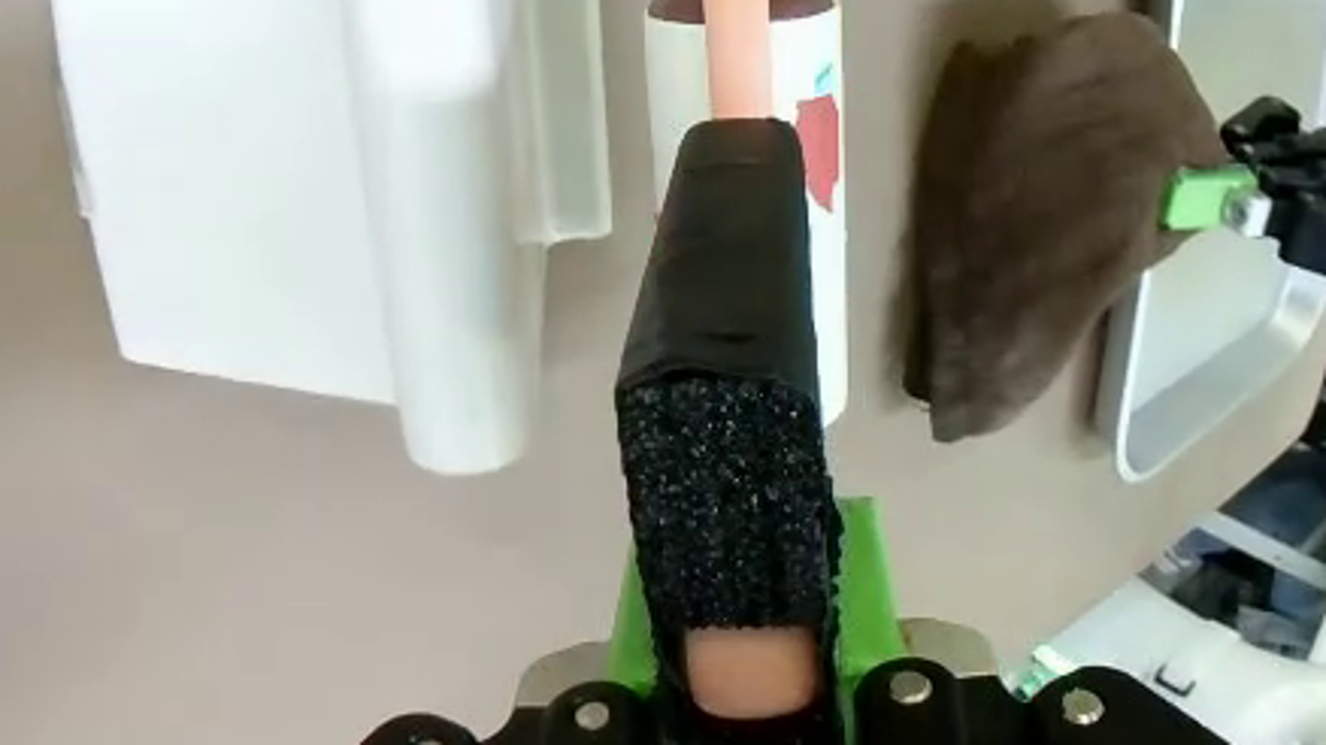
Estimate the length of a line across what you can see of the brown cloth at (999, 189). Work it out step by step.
Real size ≈ 9.7 cm
Endpoints: (928, 124), (1116, 295)
Size in the image = √((1116 - 928)² + (295 - 124)²) = 254 px
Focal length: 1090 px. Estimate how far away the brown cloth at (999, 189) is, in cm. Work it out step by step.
Distance from the camera = focal length × real size / size in the image = 1090 × 9.7 / 254 = 41.6 cm
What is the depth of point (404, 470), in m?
0.303
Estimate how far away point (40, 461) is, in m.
0.230
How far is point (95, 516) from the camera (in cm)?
24.4
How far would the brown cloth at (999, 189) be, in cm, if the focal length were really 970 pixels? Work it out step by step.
Distance from the camera = focal length × real size / size in the image = 970 × 9.7 / 254 = 37.0 cm
